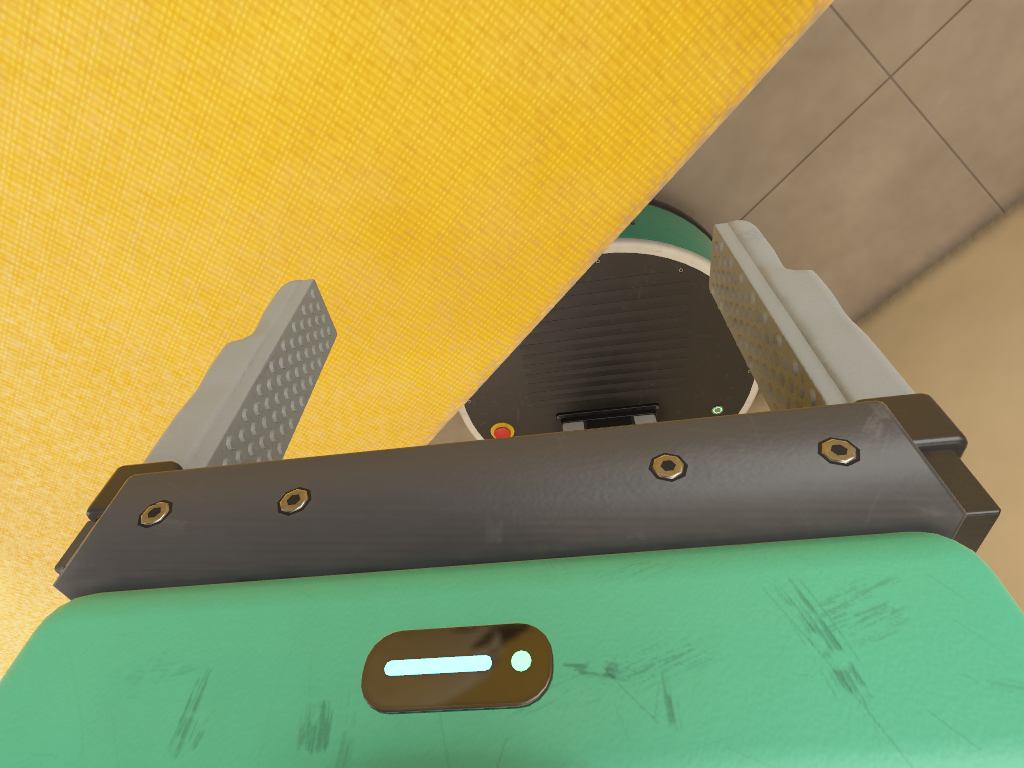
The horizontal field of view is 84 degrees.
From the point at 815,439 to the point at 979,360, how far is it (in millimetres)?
1237

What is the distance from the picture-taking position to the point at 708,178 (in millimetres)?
1071

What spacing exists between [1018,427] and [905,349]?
0.27 metres

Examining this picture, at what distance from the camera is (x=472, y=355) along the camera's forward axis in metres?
0.37

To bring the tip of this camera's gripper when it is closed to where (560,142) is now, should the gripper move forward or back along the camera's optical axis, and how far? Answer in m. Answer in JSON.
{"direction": "forward", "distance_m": 0.123}

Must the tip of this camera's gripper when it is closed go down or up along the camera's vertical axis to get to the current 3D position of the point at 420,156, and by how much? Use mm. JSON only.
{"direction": "up", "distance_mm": 88}

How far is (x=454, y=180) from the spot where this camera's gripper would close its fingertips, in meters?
0.16

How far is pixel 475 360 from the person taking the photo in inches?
14.75

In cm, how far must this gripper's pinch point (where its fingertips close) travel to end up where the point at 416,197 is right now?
16.8

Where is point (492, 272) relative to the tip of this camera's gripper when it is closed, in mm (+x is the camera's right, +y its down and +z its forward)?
(-11, -37, 171)

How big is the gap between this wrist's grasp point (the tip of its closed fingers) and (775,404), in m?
0.08

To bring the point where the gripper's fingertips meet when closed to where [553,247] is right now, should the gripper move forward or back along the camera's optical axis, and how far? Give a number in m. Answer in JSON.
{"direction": "forward", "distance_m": 0.160}

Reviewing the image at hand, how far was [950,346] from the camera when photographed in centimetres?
106.9

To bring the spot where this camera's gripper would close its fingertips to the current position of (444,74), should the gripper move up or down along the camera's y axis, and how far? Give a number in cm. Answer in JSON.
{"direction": "up", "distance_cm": 11.7}

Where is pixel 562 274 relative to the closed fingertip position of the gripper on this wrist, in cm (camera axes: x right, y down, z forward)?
(3.0, -3.6, 17.1)

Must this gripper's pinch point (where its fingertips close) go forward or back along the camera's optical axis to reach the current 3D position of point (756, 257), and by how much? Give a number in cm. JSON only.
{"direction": "back", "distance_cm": 3.0}

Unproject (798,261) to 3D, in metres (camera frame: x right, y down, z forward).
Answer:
(0.598, -0.256, 1.179)

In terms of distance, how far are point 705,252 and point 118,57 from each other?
841 millimetres

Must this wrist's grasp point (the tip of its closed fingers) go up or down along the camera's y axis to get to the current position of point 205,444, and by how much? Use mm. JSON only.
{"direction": "down", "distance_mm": 41}

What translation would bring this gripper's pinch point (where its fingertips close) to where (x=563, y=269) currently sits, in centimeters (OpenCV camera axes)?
(3.0, -3.8, 16.9)
